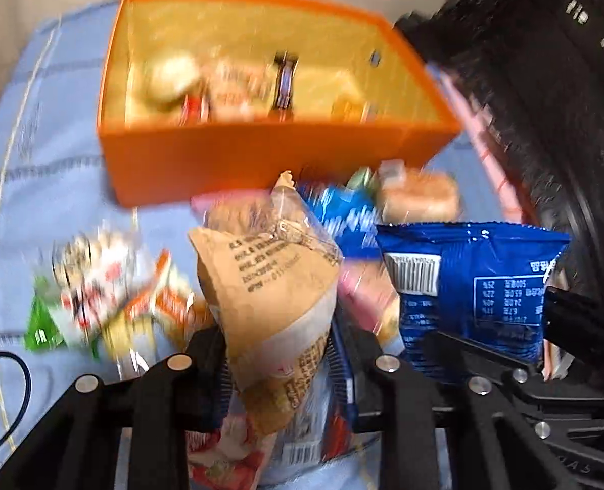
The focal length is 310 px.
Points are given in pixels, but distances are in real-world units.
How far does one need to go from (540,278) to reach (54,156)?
0.39 meters

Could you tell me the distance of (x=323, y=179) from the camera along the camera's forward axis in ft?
0.99

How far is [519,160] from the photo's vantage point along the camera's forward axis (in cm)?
44.2

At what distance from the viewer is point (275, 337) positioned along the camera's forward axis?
0.08 meters

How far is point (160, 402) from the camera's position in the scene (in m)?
0.06

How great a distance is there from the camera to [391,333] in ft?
0.92

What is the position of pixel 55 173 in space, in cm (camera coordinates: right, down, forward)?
(-24.5, -6.8, 23.2)

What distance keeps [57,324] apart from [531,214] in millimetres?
672

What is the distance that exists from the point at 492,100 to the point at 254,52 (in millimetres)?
448

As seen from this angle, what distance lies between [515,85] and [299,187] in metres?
0.52

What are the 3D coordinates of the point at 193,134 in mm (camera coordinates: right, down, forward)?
(-69, -70, 180)

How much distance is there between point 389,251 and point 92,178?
27.5 cm

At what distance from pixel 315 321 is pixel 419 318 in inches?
2.22

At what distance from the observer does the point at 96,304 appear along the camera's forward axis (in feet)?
0.57

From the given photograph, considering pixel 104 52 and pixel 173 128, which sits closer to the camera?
pixel 173 128

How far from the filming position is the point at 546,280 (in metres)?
0.09

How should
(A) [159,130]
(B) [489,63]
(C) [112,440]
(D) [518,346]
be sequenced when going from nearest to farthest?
(C) [112,440]
(D) [518,346]
(A) [159,130]
(B) [489,63]

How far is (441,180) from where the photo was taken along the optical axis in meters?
0.27

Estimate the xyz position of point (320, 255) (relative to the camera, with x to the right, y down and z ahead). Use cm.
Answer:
(0.6, 0.3, 10.2)

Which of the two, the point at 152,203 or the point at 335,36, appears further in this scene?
the point at 335,36

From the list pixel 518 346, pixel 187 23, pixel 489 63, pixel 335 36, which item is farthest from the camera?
pixel 489 63

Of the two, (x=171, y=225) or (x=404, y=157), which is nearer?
(x=171, y=225)

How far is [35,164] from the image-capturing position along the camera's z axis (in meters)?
0.23
